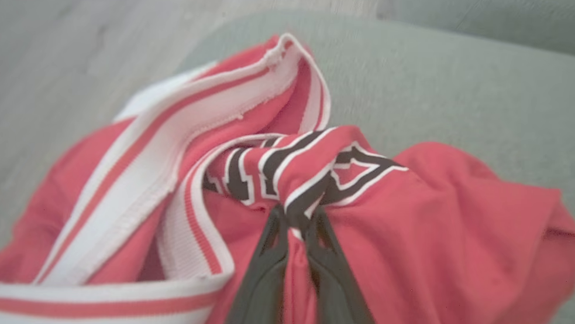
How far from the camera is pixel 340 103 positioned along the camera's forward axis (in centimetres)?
17.2

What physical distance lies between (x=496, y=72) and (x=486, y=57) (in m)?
0.015

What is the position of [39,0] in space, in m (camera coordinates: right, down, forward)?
(-0.771, -0.503, 0.910)

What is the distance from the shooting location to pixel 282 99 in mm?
138

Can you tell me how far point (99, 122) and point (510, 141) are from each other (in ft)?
2.443

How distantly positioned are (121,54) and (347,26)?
0.753 metres

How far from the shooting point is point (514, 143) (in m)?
0.150

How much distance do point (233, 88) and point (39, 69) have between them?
0.893m

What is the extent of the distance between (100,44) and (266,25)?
77.7 cm

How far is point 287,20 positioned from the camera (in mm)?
228

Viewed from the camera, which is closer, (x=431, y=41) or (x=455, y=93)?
(x=455, y=93)

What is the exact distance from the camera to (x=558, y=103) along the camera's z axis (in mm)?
165

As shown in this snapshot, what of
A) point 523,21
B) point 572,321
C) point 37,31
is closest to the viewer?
point 572,321

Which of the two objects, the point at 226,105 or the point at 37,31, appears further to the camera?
the point at 37,31

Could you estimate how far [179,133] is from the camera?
12.0 cm

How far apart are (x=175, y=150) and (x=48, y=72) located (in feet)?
2.840

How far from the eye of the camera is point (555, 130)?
15.4cm

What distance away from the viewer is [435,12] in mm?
402

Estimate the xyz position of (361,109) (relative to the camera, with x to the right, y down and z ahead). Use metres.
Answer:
(0.043, -0.030, 0.168)

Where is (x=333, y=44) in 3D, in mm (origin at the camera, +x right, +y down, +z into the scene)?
(32, -81, 203)

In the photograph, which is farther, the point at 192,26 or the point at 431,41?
the point at 192,26

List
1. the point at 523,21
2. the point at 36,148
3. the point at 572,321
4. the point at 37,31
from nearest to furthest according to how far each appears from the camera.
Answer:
1. the point at 572,321
2. the point at 523,21
3. the point at 36,148
4. the point at 37,31

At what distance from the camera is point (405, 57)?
0.193 metres
